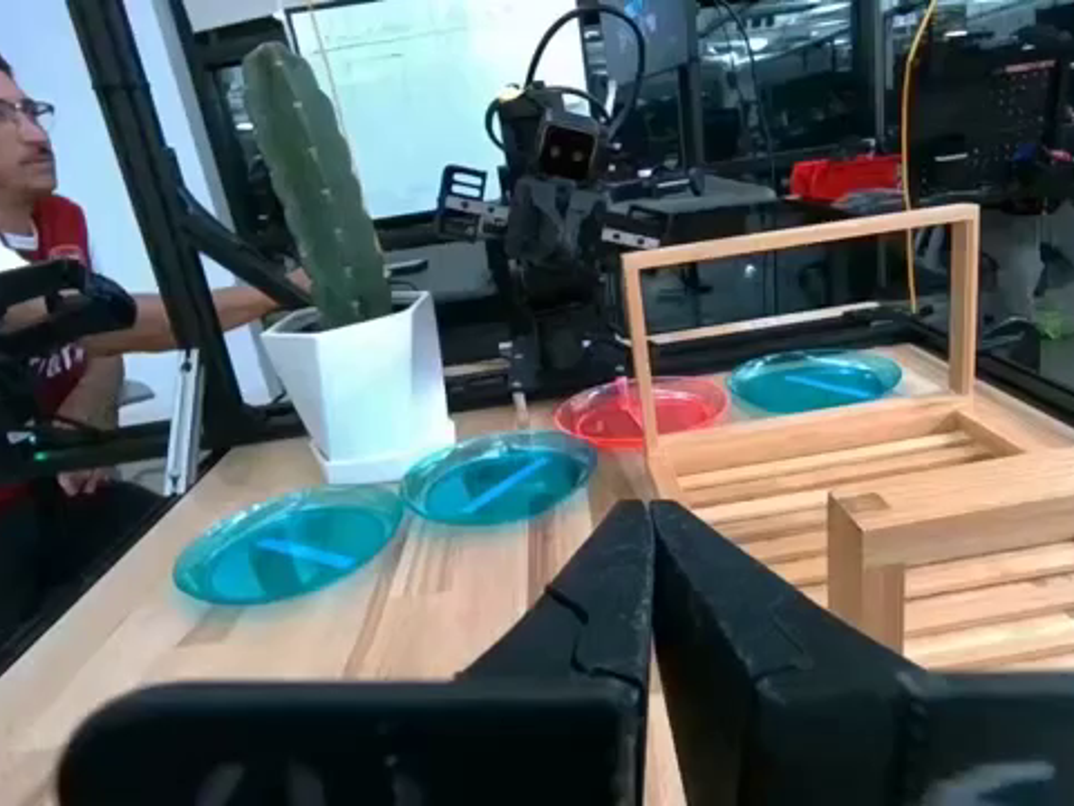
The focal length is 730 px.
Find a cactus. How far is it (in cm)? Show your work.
Location: (305, 146)
Edges: (269, 42), (361, 319)
Span in the image = √((361 − 269)² + (319 − 42)²) = 292 px
Actual span ≈ 21.7 cm
Depth = focal length × actual span ÷ span in the image = 730 × 21.7 ÷ 292 = 54.2 cm
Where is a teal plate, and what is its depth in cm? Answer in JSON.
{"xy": [309, 536], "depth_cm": 53.9}
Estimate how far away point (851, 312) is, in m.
0.83
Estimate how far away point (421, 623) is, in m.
0.42
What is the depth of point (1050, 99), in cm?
218.2
